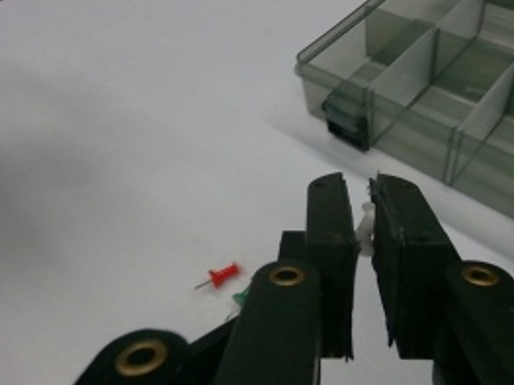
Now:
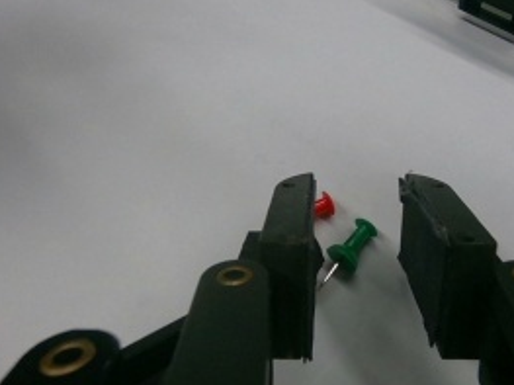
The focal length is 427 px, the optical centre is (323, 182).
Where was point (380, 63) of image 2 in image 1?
[277, 172]
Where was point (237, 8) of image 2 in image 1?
[185, 135]
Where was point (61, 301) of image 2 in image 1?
[70, 342]
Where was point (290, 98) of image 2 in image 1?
[217, 199]
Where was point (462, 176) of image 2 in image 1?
hidden
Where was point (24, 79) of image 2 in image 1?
[38, 193]
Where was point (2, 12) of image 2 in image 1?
[20, 144]
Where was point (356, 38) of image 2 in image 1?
[263, 154]
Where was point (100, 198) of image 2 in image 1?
[93, 274]
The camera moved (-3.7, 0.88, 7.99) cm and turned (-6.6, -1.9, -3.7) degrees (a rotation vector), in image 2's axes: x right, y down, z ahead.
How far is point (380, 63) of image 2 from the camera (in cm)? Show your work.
Same point in image 1: (277, 172)
Lens distortion: small
Corrected for the turn = (277, 172) rotated by (6.6, 1.9, 3.7) degrees = (293, 120)
Disparity in x = 293 - 380 = -87 px
Pixels from centre = 293 - 323 = -30 px
Depth = (focal length × move right - pixels from centre × move ahead) / disparity = (427 × (-3.7) - (-30) × 7.99) / (-87) = (-1579.9 - (-239.7)) / (-87) = -1340.2 / (-87) = 15.4 cm
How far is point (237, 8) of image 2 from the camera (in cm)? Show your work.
Same point in image 1: (185, 135)
Lens distortion: small
Corrected for the turn = (185, 135) rotated by (6.6, 1.9, 3.7) degrees = (203, 77)
Disparity in y = 77 - 8 = 69 px
Pixels from centre = 77 - 182 = -105 px
Depth = (focal length × move down - pixels from centre × move ahead) / disparity = (427 × 0.88 - (-105) × 7.99) / 69 = (375.76 - (-838.95)) / 69 = 1214.71 / 69 = 17.6 cm
